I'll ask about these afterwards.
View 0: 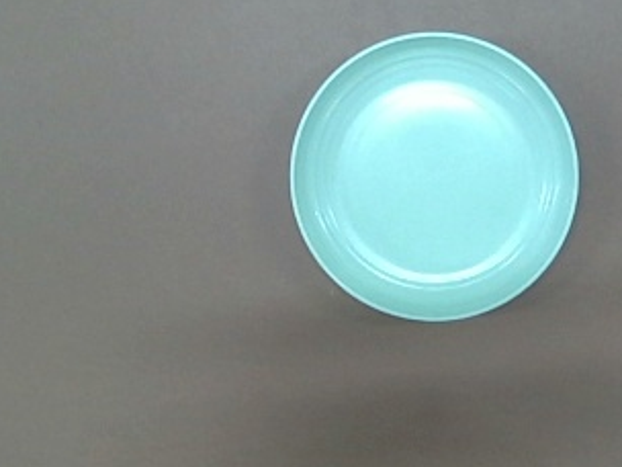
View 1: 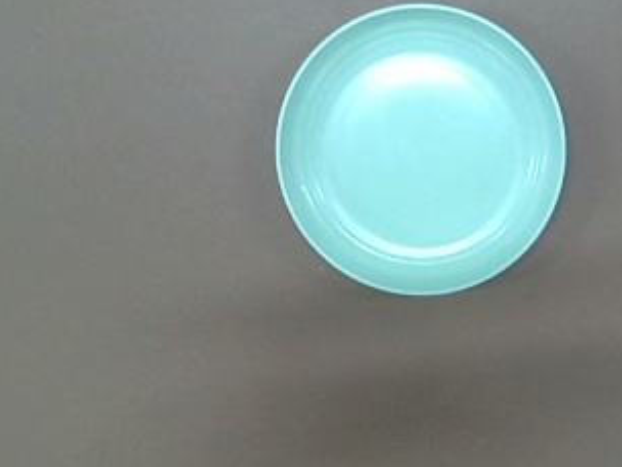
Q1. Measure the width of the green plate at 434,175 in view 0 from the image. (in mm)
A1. 198 mm

